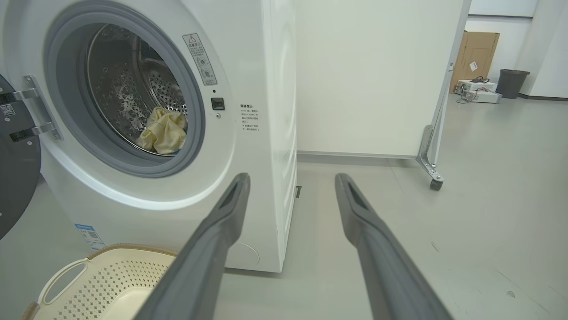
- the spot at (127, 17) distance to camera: 332 millimeters
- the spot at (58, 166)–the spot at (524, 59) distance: 4152 millimeters
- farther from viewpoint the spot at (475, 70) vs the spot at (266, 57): the spot at (475, 70)
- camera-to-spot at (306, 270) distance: 616 millimeters
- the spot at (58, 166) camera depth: 485 millimeters
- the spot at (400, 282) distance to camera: 62 millimeters
